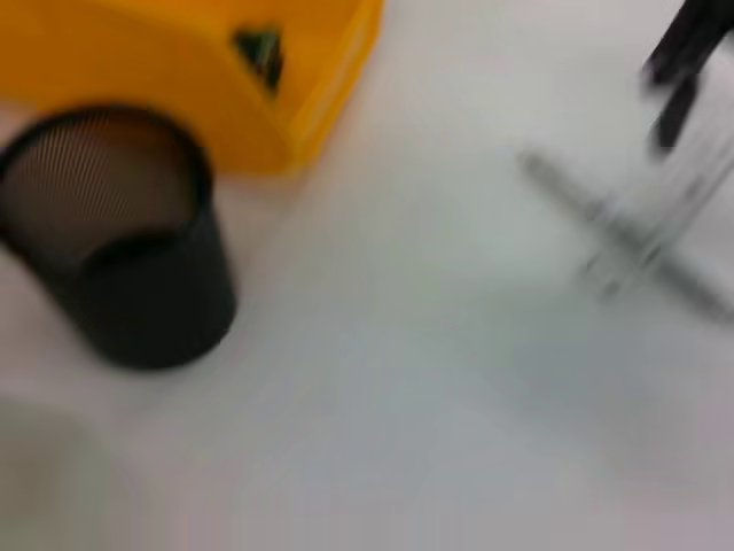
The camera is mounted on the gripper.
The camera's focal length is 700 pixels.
Q: Which is the far one, the spot at pixel column 586, row 36 or the spot at pixel column 196, row 352?
A: The spot at pixel column 586, row 36 is the farther one.
Q: Say how far the spot at pixel column 196, row 352 is from the spot at pixel column 192, row 323. (in cm)
A: 3.0 centimeters or so.
Q: Tell me how much more distant the spot at pixel column 477, row 57 is than the spot at pixel column 207, row 435. (in cm)
A: Approximately 13.2 centimeters.
Q: From this vantage point, how far off is the bin at pixel column 173, row 69? (in cm)
A: 32.0 centimeters from the camera.
Q: How far does the spot at pixel column 582, row 309 lie from the point of view of this shot? (in cm)
A: Close to 36.3 centimeters.
Q: Is the separation between the spot at pixel column 678, row 519 and the camera under 20 centimeters? True or false?
A: False.
Q: I'd like the distance from the camera to the spot at pixel column 192, row 323. (in cm)
A: The camera is 30.9 centimeters from the spot at pixel column 192, row 323.
Q: distance from the bin at pixel column 173, row 69 to the spot at pixel column 678, row 519? (in cm)
A: It's about 30.2 centimeters.
